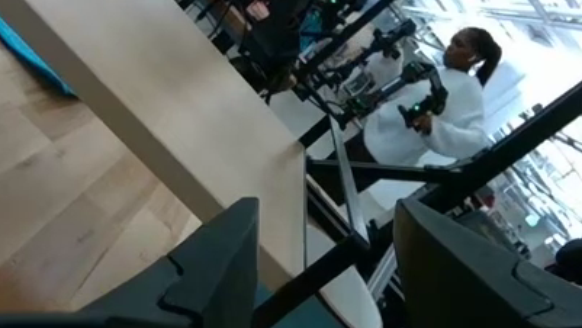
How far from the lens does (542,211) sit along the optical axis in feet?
13.25

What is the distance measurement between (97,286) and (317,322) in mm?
147

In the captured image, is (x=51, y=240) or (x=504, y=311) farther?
(x=51, y=240)

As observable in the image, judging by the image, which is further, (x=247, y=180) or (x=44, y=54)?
(x=247, y=180)

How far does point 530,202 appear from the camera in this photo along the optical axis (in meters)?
4.07

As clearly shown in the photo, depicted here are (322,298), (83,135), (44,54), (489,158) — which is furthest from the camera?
(489,158)

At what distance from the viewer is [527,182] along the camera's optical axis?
4107 millimetres

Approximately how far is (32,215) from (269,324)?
19.4cm

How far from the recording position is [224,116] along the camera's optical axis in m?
0.27

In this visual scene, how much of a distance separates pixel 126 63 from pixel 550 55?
444.6 centimetres

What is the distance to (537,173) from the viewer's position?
4.08 metres

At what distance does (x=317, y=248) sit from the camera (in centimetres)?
25.5

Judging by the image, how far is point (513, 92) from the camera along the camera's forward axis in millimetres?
3956

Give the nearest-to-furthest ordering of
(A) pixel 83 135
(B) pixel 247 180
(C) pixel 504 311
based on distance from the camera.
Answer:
1. (C) pixel 504 311
2. (B) pixel 247 180
3. (A) pixel 83 135

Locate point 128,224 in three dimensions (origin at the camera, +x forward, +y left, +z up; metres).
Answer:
(0.386, 0.133, -0.049)

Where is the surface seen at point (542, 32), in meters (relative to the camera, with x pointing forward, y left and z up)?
(3.940, -2.148, 1.125)

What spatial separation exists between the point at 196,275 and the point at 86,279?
27.9 centimetres

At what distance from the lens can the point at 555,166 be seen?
158.54 inches

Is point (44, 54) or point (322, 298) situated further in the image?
point (322, 298)

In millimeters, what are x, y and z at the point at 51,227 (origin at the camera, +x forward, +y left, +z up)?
(316, 160, -42)

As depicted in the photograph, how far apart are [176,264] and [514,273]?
5.1cm

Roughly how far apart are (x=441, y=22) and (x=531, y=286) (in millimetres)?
4530

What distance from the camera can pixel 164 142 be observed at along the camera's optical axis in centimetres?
18.9
